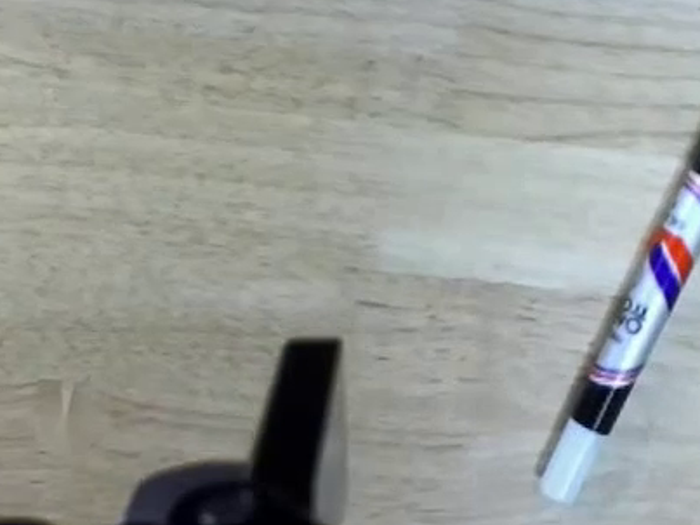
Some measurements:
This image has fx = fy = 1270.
What's the range from the camera to the spot at pixel column 454, row 181? Answer in a sentence.
The camera sees the spot at pixel column 454, row 181 at a depth of 17 inches.
What's the distance between the marker located at column 652, row 301 and the spot at pixel column 391, row 26? Answer in a sentence.
The vector from the marker located at column 652, row 301 to the spot at pixel column 391, row 26 has a length of 5 inches.
Camera-to-marker located at column 652, row 301 range? Answer in a sentence.
The range from the camera to the marker located at column 652, row 301 is 17 inches.
Let me know the depth of the spot at pixel column 666, row 447. Answer in a sentence.
The photo places the spot at pixel column 666, row 447 at a depth of 18 inches.
Measure the spot at pixel column 433, row 419 to the spot at pixel column 454, row 181, straight line. Answer in a sentence.
As the crow flies, the spot at pixel column 433, row 419 to the spot at pixel column 454, row 181 is 3 inches.
For this image, is the spot at pixel column 235, row 266 less than 7.1 inches away from the camera?
No.
Work out how far the spot at pixel column 325, row 291 is from the camera's viewpoint. Answer in a sentence.
The depth of the spot at pixel column 325, row 291 is 17 inches.
